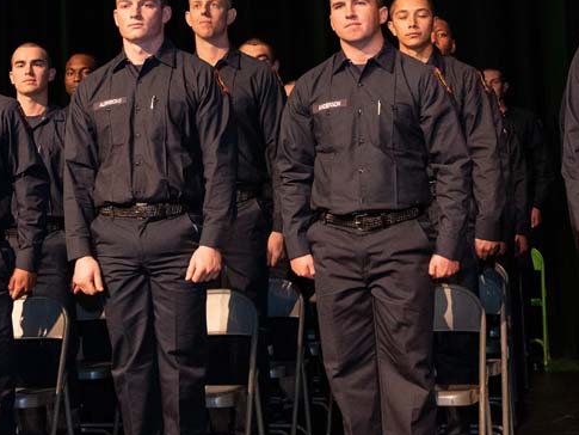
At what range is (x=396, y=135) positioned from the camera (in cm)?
415

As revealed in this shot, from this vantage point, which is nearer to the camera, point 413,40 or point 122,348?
point 122,348

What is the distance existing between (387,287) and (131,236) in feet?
2.72

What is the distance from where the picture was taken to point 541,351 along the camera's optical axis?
822 centimetres

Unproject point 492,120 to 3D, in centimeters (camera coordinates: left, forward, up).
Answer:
(-70, 472, 34)

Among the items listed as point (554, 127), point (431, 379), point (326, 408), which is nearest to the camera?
point (431, 379)

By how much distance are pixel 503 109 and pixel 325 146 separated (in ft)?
10.3

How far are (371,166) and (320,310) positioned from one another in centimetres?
48

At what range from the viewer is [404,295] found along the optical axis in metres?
4.08

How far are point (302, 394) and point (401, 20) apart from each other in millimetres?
1576

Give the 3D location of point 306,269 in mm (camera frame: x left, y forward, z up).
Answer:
(-51, 4236, -161)

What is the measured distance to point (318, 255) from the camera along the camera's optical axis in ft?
13.9

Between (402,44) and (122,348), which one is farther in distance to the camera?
(402,44)

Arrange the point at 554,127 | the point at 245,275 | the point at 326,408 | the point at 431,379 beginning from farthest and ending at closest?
the point at 554,127 > the point at 326,408 > the point at 245,275 > the point at 431,379

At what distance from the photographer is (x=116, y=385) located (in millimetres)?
4366

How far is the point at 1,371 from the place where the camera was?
441cm

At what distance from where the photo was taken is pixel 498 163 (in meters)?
4.69

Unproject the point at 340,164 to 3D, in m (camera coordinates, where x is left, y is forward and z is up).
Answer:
(-0.16, 4.19, 0.17)

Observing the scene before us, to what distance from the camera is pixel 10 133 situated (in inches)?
177

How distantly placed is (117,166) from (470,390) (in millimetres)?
1318

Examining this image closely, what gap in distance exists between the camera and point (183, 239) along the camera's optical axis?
14.0 feet

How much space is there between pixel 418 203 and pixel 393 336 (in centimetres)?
41
